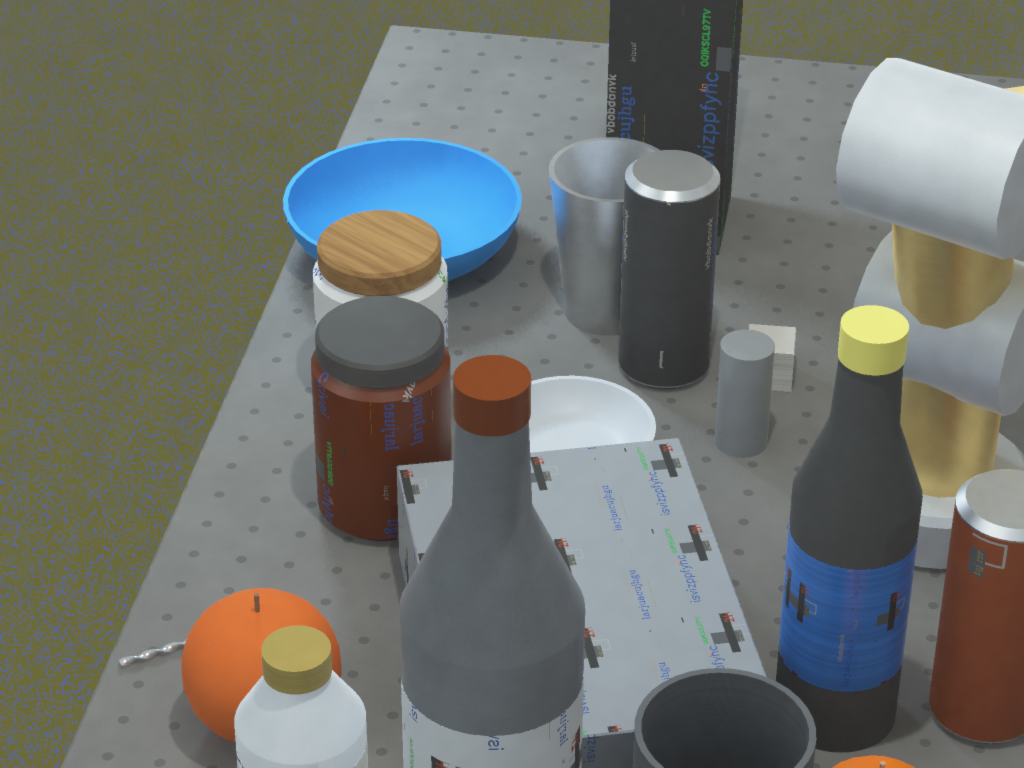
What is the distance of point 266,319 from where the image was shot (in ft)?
5.082

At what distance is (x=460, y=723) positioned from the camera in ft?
3.416

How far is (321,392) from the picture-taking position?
1334 mm

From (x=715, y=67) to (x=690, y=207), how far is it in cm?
14.9

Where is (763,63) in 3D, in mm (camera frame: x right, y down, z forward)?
(176, -225, 1810)

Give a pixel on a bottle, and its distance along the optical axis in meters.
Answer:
(300, 708), 1.107 meters

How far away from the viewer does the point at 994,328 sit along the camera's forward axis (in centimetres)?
127.6

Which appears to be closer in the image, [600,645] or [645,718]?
[645,718]

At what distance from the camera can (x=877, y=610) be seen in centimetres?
119.9

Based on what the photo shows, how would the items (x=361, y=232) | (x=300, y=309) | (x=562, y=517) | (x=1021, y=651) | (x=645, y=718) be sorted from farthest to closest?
(x=300, y=309), (x=361, y=232), (x=562, y=517), (x=1021, y=651), (x=645, y=718)

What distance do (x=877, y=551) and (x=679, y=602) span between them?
11.4cm

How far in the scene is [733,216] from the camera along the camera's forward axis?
5.399ft

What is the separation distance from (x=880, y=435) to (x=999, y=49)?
8.351ft

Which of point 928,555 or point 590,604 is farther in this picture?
point 928,555

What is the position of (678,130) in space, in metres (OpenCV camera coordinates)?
(0.101, -0.153, 1.561)

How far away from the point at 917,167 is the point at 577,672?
31.2 cm

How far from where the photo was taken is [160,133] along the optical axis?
3403 mm

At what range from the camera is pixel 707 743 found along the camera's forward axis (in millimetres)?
1159
